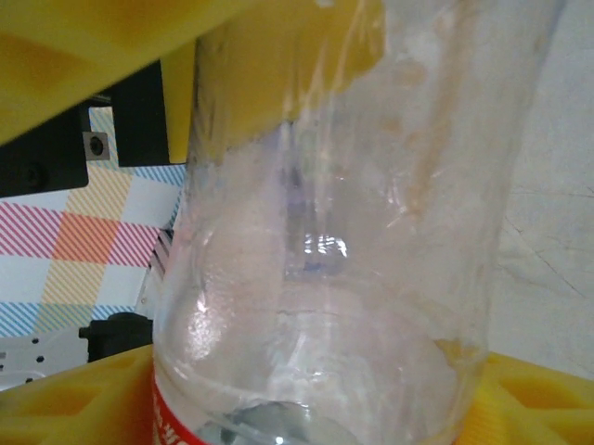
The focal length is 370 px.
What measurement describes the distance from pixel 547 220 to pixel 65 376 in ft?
0.746

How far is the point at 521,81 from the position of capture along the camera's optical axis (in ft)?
0.729

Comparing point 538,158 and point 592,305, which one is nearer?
point 592,305

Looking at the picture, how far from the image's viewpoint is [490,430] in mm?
63

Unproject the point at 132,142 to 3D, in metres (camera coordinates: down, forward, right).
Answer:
(-0.024, 0.106, -0.047)

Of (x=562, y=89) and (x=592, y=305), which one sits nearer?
(x=592, y=305)

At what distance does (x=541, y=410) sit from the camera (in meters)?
0.060

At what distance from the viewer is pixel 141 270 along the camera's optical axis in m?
0.701

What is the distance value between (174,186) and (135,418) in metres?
0.637

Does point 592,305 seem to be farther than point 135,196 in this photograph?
No

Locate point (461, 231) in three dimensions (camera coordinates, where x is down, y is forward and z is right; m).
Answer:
(0.004, 0.216, 0.101)

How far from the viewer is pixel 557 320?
0.188 metres

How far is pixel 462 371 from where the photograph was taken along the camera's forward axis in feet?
0.242

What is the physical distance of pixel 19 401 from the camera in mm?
64

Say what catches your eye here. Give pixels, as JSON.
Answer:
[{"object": "red-labelled bottle", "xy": [334, 278]}]

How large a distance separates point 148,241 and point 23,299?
0.218 m

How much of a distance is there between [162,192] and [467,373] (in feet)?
2.154

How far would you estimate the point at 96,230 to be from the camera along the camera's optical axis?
2.053ft
